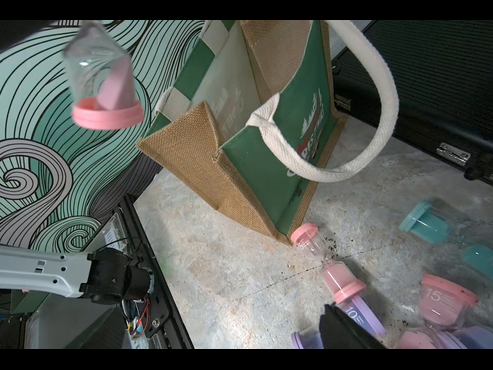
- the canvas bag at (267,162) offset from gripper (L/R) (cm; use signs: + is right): 6
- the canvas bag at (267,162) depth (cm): 23
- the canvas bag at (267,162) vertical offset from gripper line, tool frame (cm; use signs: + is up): 2
